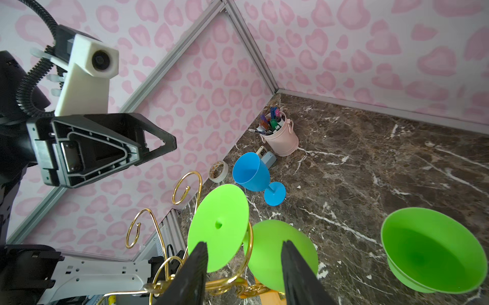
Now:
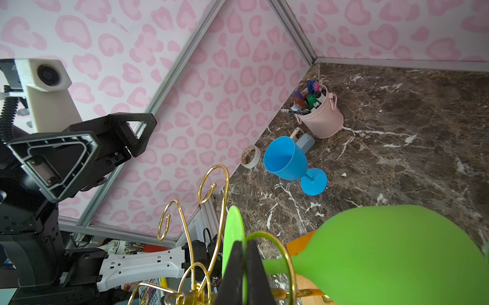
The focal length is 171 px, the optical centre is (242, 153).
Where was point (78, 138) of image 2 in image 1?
moved
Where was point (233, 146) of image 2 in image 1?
[201, 160]
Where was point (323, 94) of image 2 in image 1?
[283, 120]
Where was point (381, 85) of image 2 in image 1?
[325, 116]
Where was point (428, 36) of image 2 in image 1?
[354, 85]
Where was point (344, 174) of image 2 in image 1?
[299, 186]
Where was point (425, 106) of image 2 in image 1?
[354, 134]
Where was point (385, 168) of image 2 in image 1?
[328, 181]
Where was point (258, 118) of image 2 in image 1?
[227, 135]
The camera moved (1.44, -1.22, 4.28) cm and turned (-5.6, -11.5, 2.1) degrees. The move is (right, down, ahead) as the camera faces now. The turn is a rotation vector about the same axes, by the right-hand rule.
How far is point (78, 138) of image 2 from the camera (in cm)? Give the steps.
Same point in image 1: it moved, so can't triangulate
Depth ≈ 15.6 cm
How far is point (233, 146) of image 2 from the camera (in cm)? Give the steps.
Same point in image 1: (201, 160)
Lens distortion: small
Without the rotation = (201, 160) rotated by (5.6, 11.5, -2.1) degrees = (236, 144)
Shift in x = 236 - 233 = 3 px, too small to triangulate
Depth ≈ 77.9 cm
